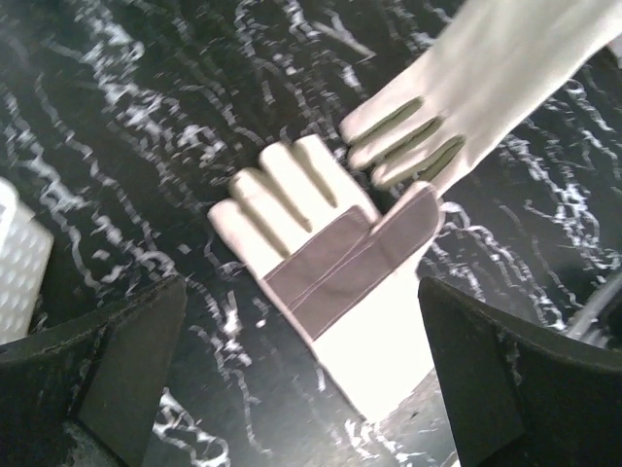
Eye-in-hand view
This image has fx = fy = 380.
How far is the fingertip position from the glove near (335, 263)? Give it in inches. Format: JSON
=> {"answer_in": 8.6}
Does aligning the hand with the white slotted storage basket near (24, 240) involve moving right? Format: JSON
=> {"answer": false}
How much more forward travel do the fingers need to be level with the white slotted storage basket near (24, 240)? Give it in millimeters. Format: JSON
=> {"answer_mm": 86}
